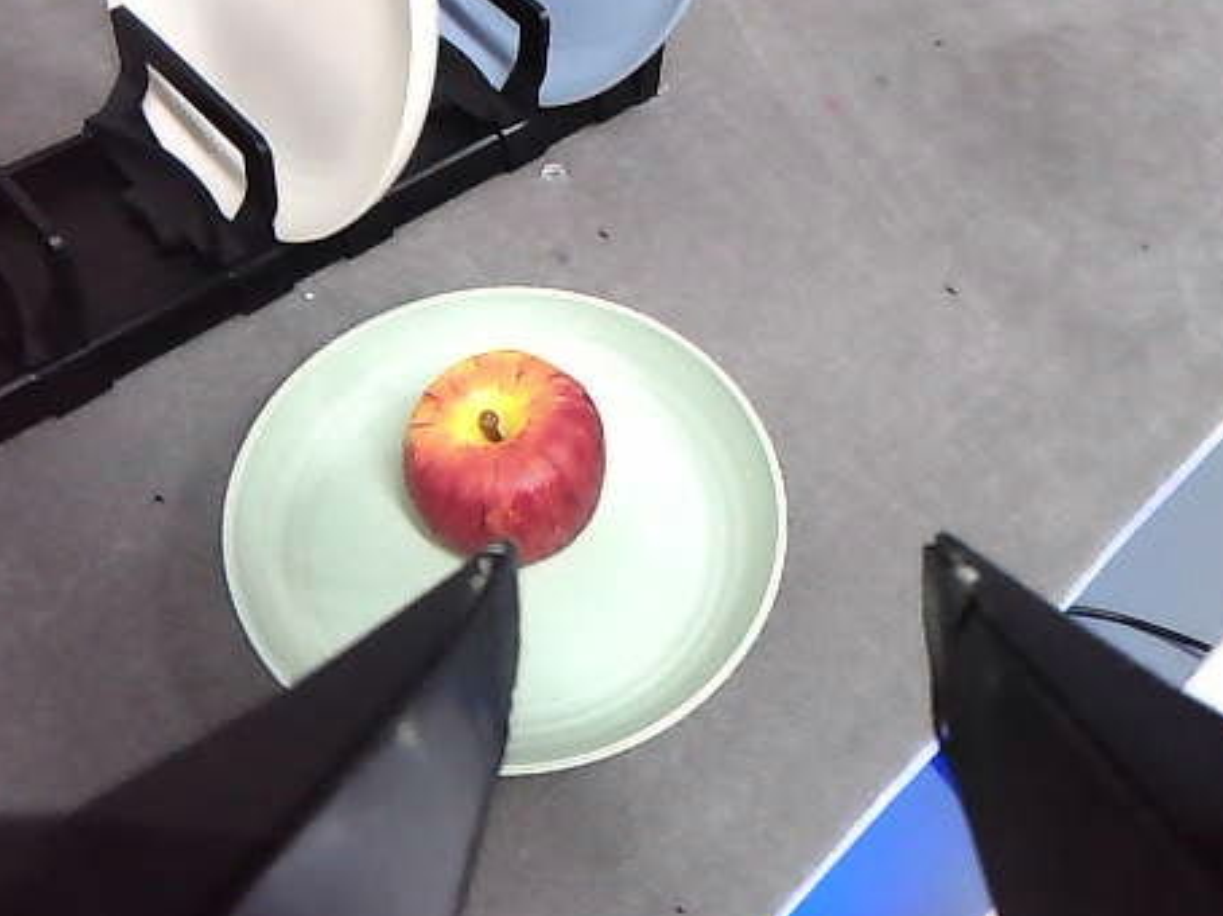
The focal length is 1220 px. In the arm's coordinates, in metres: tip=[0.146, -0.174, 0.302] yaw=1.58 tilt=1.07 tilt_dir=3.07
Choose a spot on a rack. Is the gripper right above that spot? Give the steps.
Rack: at (1, 289)
Spot straight below the gripper: below the image
Offset right in the image ≈ -0.245 m
Offset up in the image ≈ 0.257 m
Image right, in the arm's axes = (cos(yaw), sin(yaw)) = (cos(1.58), sin(1.58)) = (-0.009, 1.000)
Image up, in the arm's axes = (-sin(yaw), cos(yaw)) = (-1.000, -0.009)
Move = offset right × image right + offset up × image up = -0.245 × (-0.009, 1.000) + 0.257 × (-1.000, -0.009) = (-0.255, -0.247) m
Target = tip + move = (0.146, -0.174) + (-0.255, -0.247) = (-0.109, -0.421) m
Length of the move = √((-0.255)² + (-0.247)²) = 0.355 m
Lined up (within 0.02 m)? 0.355 ≥ 0.02, so no
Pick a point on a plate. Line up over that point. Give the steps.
Plate: at (664, 602)
Spot straight below the gripper: below the image
Offset right in the image ≈ 0.018 m
Offset up in the image ≈ 0.152 m
Image right, in the arm's axes = (cos(yaw), sin(yaw)) = (cos(1.58), sin(1.58)) = (-0.009, 1.000)
Image up, in the arm's axes = (-sin(yaw), cos(yaw)) = (-1.000, -0.009)
Move = offset right × image right + offset up × image up = 0.018 × (-0.009, 1.000) + 0.152 × (-1.000, -0.009) = (-0.152, 0.017) m
Target = tip + move = (0.146, -0.174) + (-0.152, 0.017) = (-0.006, -0.157) m
Length of the move = √((-0.152)² + 0.017²) = 0.153 m
Lined up before the move (within 0.02 m)? 0.153 ≥ 0.02, so no
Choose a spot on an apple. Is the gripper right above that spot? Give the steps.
Apple: at (505, 453)
Spot straight below the gripper: below the image
Offset right in the image ≈ -0.042 m
Offset up in the image ≈ 0.175 m
Image right, in the arm's axes = (cos(yaw), sin(yaw)) = (cos(1.58), sin(1.58)) = (-0.009, 1.000)
Image up, in the arm's axes = (-sin(yaw), cos(yaw)) = (-1.000, -0.009)
Move = offset right × image right + offset up × image up = -0.042 × (-0.009, 1.000) + 0.175 × (-1.000, -0.009) = (-0.175, -0.044) m
Target = tip + move = (0.146, -0.174) + (-0.175, -0.044) = (-0.029, -0.218) m
Length of the move = √((-0.175)² + (-0.044)²) = 0.180 m
Lined up (within 0.02 m)? 0.180 ≥ 0.02, so no
